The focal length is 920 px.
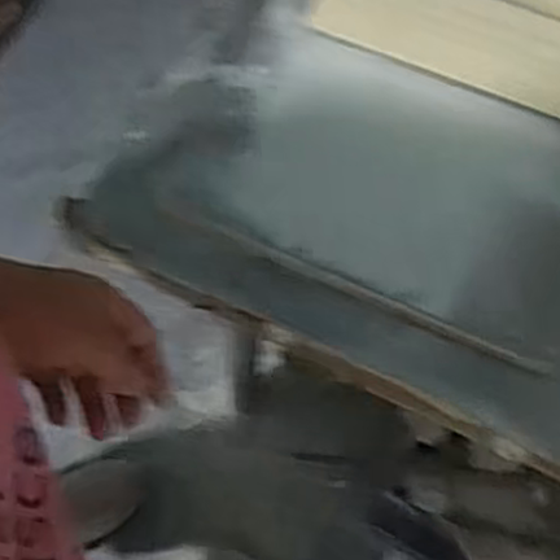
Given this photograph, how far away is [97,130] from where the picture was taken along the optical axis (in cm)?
161.8

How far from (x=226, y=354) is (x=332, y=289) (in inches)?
28.68

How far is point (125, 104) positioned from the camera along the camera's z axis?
160.6 cm

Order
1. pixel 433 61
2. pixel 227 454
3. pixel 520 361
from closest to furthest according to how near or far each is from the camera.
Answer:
pixel 520 361 → pixel 433 61 → pixel 227 454

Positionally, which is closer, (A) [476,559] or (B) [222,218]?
(B) [222,218]

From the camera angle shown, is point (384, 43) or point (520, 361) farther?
point (384, 43)

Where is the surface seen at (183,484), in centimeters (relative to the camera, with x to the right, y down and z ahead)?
(-14.3, 30.3, 139.1)

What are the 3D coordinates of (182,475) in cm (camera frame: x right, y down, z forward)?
(-14.5, 28.9, 139.0)

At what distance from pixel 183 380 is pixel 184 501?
178 millimetres

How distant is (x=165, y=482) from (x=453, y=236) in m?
0.80

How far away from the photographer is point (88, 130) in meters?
1.62

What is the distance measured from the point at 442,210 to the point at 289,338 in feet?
0.58

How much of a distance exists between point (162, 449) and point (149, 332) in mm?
893

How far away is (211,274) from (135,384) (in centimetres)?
22.9

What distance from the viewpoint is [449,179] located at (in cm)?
76.9

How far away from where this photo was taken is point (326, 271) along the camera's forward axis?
2.366 ft

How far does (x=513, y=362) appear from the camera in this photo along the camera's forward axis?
696 mm

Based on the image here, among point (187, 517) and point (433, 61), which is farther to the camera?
point (187, 517)

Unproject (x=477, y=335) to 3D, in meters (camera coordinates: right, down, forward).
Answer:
(0.151, 0.042, 0.702)

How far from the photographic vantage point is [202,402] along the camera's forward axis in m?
1.44

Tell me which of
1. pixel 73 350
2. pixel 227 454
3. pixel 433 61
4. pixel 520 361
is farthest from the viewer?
pixel 227 454

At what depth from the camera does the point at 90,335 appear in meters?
0.52

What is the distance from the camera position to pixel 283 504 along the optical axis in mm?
1368
